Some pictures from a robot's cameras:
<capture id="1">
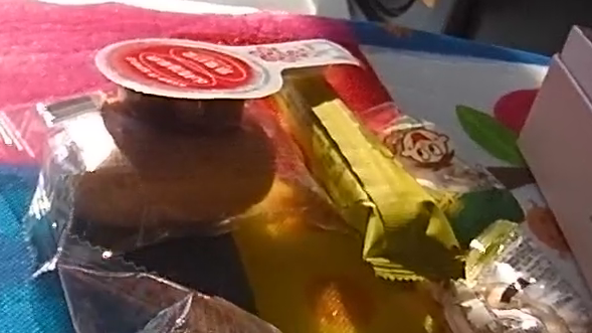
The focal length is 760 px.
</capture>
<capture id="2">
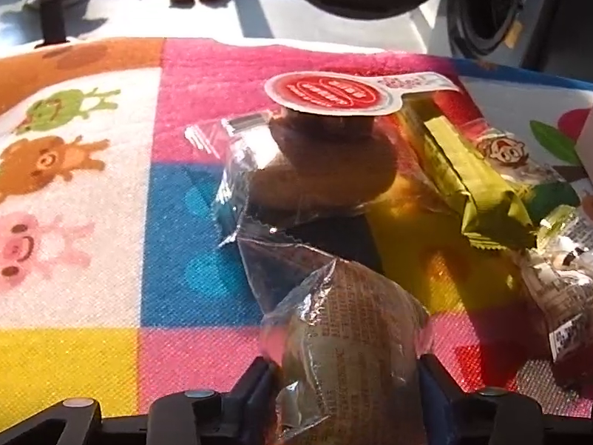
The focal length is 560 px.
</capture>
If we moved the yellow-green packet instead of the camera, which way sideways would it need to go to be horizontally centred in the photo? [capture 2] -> left
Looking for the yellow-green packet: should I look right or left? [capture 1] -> right
